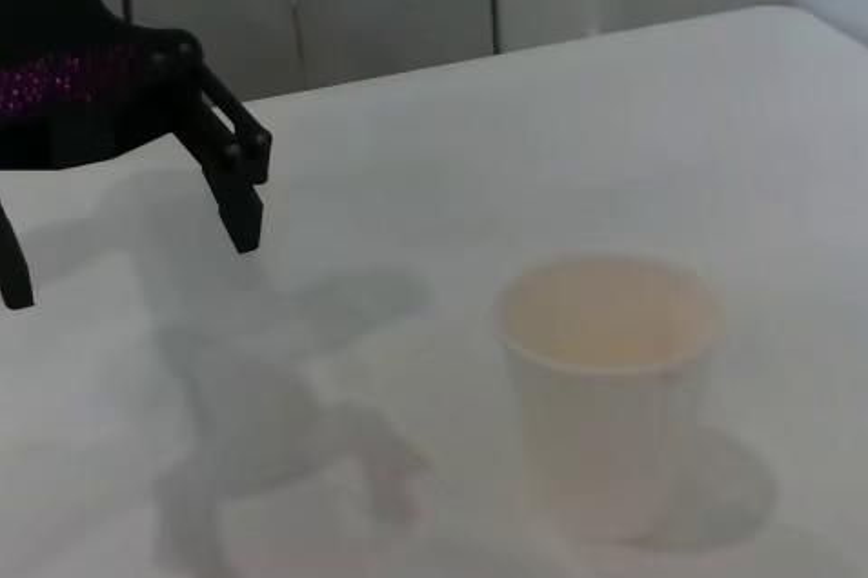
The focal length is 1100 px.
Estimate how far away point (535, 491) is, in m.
0.42
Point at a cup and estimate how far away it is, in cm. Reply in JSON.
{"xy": [608, 337], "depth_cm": 40.7}
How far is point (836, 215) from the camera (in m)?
0.57
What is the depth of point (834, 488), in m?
0.41
